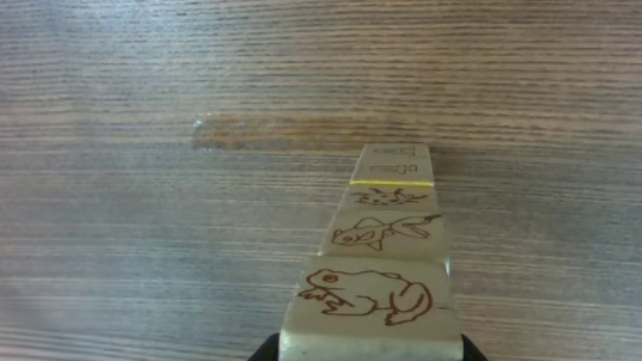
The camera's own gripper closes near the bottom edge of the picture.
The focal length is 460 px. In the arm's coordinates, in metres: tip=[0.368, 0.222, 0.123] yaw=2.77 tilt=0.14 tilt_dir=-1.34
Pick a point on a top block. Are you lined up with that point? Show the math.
Top block: at (394, 163)
Going straight down, the gripper lands at: (368, 355)
Offset right in the image ≈ 0.002 m
Offset up in the image ≈ 0.016 m
Image right, in the arm's axes = (cos(yaw), sin(yaw)) = (cos(2.77), sin(2.77)) = (-0.932, 0.363)
Image up, in the arm's axes = (-sin(yaw), cos(yaw)) = (-0.363, -0.932)
Move = offset right * image right + offset up * image up = 0.002 * (-0.932, 0.363) + 0.016 * (-0.363, -0.932) = (-0.008, -0.014) m
New position = tip + move = (0.368, 0.222) + (-0.008, -0.014) = (0.360, 0.208) m
Distance to move = sqrt((-0.008)^2 + (-0.014)^2) = 0.016 m
Lined up (within 0.02 m)? 0.016 < 0.02, so yes
